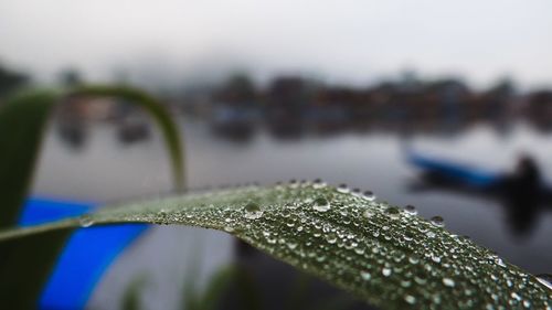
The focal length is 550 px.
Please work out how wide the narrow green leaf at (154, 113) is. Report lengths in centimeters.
about 1.1 centimeters
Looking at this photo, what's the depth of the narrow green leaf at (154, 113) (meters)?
about 0.396 meters
